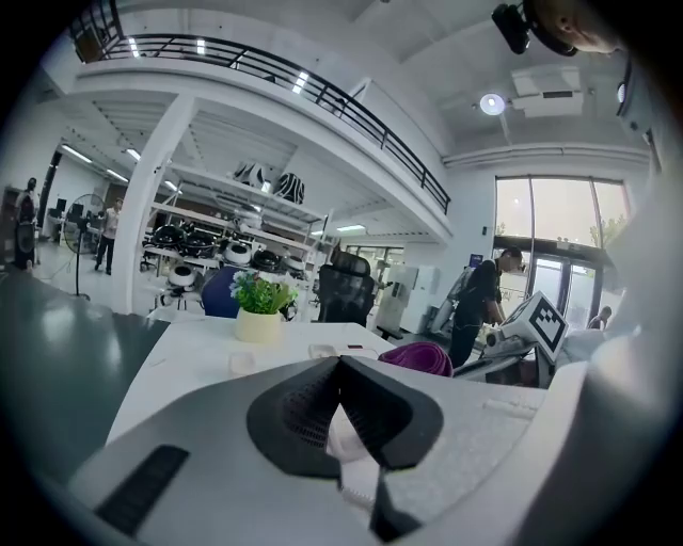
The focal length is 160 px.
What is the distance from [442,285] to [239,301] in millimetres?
4110

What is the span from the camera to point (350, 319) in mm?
1277

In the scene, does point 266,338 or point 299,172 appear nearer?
point 266,338

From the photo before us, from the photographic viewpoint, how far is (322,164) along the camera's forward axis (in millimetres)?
2329

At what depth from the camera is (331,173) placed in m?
2.52

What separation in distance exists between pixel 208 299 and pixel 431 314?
4.17 m

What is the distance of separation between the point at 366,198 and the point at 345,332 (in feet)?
10.36

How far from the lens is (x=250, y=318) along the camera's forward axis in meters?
0.36

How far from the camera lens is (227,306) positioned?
895 millimetres

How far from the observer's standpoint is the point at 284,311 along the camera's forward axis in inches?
70.29

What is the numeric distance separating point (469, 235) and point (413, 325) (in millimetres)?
2537

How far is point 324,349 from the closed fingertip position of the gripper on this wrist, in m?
0.23

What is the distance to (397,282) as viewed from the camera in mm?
4128

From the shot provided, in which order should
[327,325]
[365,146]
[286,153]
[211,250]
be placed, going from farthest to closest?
[286,153]
[365,146]
[211,250]
[327,325]

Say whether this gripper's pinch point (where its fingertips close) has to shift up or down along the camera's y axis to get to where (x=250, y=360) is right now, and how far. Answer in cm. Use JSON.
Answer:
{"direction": "down", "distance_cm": 9.5}

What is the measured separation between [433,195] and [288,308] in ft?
12.47

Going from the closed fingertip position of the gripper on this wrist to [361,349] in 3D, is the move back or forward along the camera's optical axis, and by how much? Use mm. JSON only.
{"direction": "forward", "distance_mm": 234}

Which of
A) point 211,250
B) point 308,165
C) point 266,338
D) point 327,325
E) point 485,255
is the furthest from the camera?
point 485,255

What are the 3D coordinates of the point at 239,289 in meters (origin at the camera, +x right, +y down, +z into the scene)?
(-0.251, 0.036, 0.370)

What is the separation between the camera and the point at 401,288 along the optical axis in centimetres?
398.9

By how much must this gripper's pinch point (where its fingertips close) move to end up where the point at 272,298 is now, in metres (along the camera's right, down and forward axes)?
(-0.183, 0.007, 0.296)

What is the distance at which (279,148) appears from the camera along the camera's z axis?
2.05 meters

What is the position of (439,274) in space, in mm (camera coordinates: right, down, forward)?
(2437, -17, 3562)

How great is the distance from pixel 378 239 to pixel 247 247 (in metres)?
4.21

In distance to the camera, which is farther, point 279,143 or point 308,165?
point 308,165

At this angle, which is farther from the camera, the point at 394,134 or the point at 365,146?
the point at 394,134

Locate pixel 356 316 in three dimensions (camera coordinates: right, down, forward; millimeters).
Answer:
(148, 339, 1304)
